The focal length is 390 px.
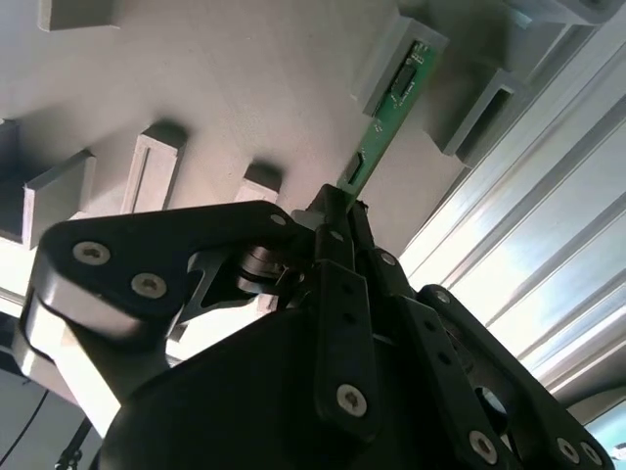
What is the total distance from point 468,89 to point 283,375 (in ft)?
0.47

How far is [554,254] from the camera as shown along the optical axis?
20.7cm

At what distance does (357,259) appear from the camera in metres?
0.13

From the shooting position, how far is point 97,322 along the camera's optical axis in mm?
70

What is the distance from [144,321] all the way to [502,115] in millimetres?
134

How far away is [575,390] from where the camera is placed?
0.26 m

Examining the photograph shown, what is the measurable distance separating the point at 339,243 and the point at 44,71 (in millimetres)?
147

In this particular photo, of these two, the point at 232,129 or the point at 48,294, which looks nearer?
the point at 48,294

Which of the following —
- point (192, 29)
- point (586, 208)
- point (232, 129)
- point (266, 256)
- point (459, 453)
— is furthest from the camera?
point (586, 208)

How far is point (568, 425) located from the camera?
0.297ft

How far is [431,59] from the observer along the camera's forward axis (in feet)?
0.43

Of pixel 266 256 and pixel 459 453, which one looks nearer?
pixel 459 453

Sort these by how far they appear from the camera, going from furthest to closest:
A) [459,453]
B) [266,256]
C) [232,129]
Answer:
1. [232,129]
2. [266,256]
3. [459,453]

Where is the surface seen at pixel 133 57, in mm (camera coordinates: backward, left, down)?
(-157, 73, -72)

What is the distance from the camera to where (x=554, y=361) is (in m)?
0.25

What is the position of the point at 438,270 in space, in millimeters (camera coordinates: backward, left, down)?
(-217, -71, 22)

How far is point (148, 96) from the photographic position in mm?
165

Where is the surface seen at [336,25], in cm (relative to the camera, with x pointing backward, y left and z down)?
(-14.9, -1.0, -8.0)

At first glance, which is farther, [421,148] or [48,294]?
[421,148]

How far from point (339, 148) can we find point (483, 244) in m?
0.10

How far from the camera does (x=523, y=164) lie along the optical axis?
0.18 m

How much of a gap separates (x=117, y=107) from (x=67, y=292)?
127 millimetres

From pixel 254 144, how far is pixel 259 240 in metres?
0.08
